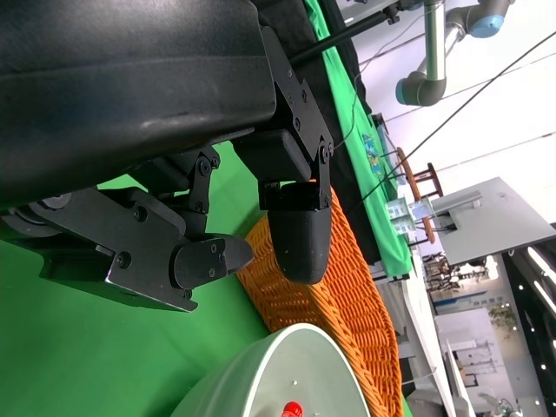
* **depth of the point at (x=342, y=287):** 0.47 meters
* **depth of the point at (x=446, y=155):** 1.89 meters
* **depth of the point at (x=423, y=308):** 1.31 meters
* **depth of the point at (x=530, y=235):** 1.16 meters
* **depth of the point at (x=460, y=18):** 1.43 meters
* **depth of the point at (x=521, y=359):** 5.52 meters
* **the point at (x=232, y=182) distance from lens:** 0.39 meters
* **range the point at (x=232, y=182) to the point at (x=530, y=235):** 1.20 meters
